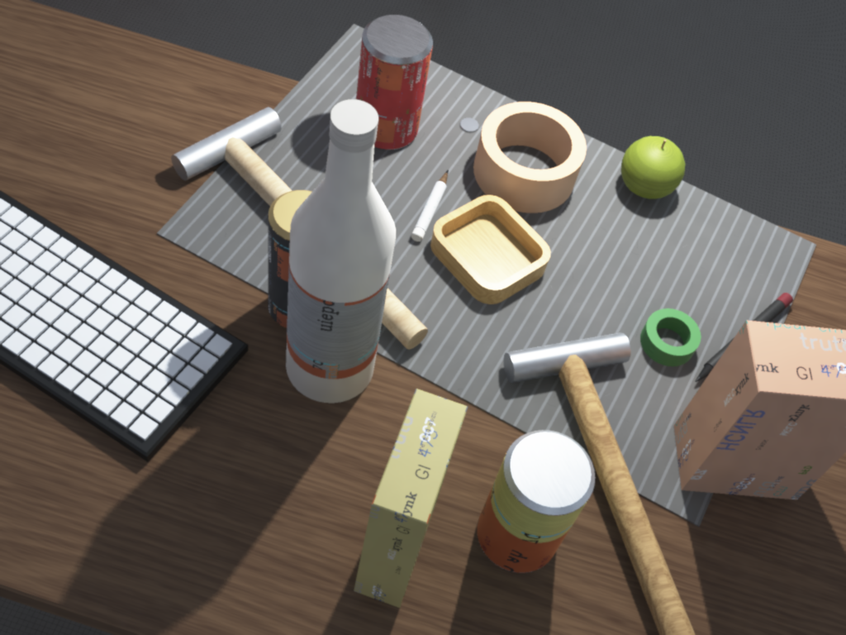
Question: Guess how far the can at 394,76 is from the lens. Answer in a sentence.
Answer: I'd estimate 962 mm.

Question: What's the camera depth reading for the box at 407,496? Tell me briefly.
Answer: 666 mm, roughly.

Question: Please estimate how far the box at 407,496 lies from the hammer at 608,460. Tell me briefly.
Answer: Approximately 250 mm.

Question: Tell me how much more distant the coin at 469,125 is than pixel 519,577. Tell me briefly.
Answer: by 262 mm

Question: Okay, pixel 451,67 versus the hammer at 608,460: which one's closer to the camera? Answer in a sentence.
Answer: It's the hammer at 608,460.

